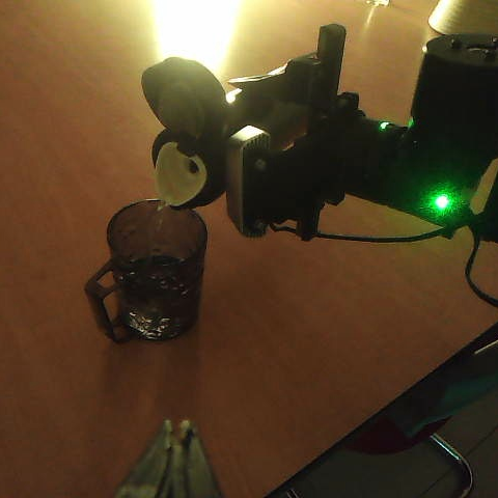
distance gripper fingertips→the black thermos cup at (x=187, y=131) (cm)? Return JSON.
Answer: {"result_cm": 24.4}
